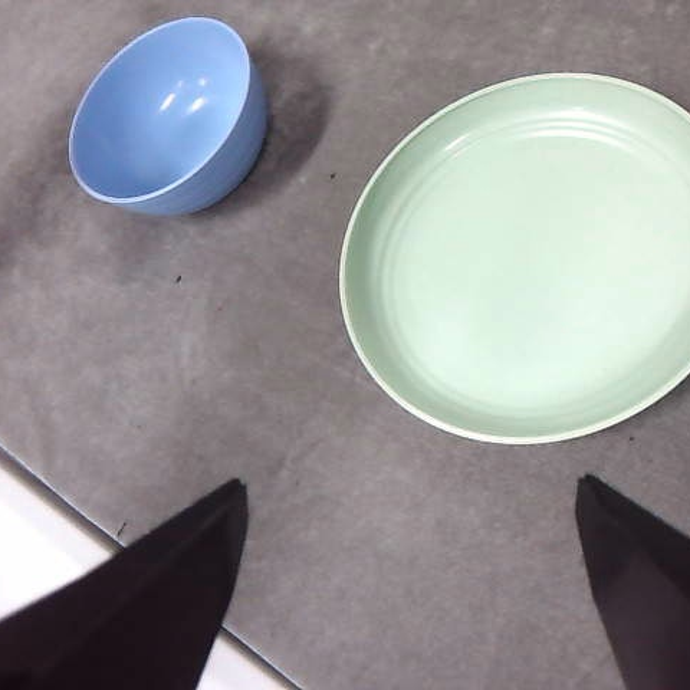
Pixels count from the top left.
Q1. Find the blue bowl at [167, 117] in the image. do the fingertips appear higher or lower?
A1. lower

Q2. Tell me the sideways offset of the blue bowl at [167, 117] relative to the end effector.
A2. 17.3 centimeters to the left

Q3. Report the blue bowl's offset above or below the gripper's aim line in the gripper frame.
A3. 5.4 centimeters up

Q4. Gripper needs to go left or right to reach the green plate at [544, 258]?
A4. right

